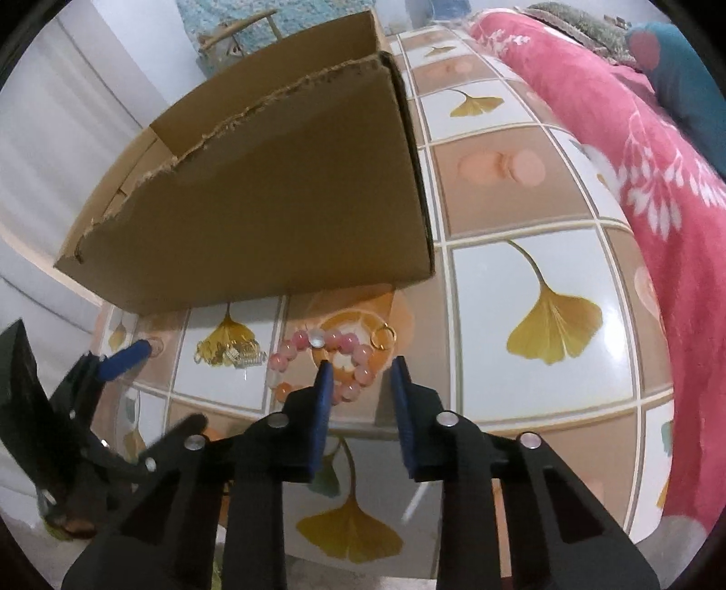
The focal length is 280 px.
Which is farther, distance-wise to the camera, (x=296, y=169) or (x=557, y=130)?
(x=557, y=130)

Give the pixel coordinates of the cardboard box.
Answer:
(272,218)

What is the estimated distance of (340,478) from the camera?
0.376 feet

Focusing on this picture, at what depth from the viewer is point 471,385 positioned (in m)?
0.12

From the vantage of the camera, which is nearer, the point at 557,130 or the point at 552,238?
the point at 552,238

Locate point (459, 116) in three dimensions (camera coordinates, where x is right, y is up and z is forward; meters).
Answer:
(0.085, 0.156, 0.190)

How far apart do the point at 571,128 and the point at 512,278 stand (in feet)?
0.69

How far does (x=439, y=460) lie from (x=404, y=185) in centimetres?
8.7

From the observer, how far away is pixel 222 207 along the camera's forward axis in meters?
0.10

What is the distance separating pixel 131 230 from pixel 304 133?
0.10 meters

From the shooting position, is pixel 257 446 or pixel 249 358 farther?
pixel 249 358

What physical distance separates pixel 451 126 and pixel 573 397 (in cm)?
21.1

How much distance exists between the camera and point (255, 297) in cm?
17.6

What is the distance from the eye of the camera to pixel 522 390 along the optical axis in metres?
0.10

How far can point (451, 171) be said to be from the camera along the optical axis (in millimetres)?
170

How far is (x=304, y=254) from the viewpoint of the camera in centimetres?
12.9

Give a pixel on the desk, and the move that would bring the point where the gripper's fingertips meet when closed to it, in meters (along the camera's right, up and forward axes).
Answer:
(521, 282), offset (0.080, 0.046, -0.005)

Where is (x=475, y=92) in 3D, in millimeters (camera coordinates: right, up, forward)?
(111, 199, 195)

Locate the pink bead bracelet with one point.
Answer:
(349, 343)

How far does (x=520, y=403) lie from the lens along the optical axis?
10.3cm
